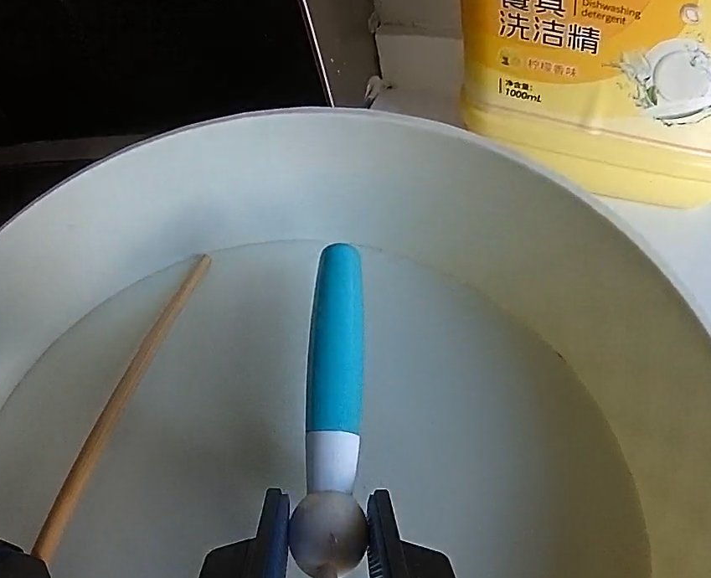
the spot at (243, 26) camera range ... 225mm
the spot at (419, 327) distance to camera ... 173mm
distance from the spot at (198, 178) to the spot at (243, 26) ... 97mm
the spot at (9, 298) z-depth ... 177mm
